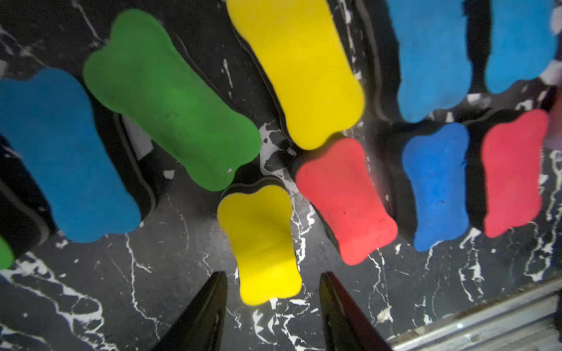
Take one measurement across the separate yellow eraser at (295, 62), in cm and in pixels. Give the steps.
Actual size ≈ 3.4 cm
Endpoints: (267, 76), (340, 40)
Size in the image = sqrt((340 - 267)^2 + (76 - 40)^2) = 81 px
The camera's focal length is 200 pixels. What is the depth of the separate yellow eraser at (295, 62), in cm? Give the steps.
Depth = focal length * actual size / size in the image = 200 * 3.4 / 81 = 8.4 cm
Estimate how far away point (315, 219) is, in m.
0.13
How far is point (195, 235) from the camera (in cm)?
12.2
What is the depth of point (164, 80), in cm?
7.9
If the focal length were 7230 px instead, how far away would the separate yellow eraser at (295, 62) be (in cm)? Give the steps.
Depth = focal length * actual size / size in the image = 7230 * 3.4 / 81 = 303.5 cm
